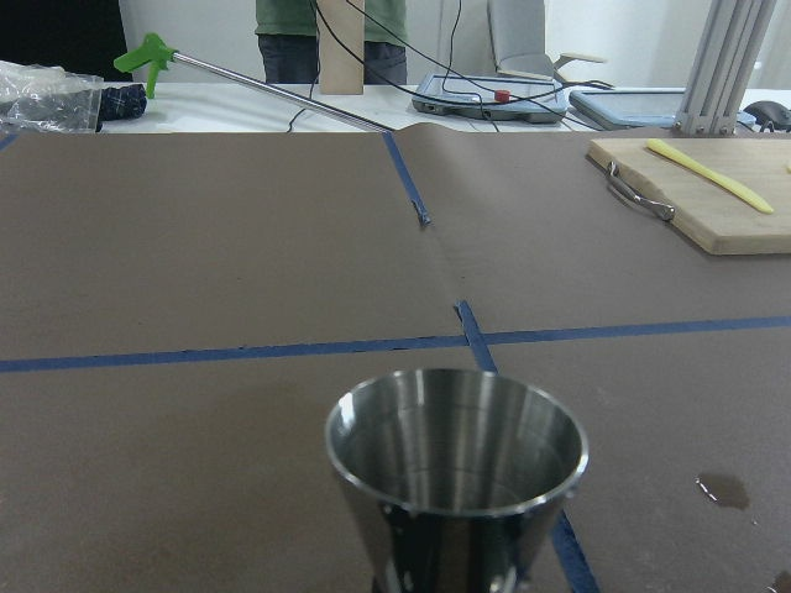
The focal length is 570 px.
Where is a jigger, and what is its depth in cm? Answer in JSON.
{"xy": [460, 463], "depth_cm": 21.9}
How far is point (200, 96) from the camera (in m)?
1.153
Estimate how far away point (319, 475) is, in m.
0.256
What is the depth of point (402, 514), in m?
0.164
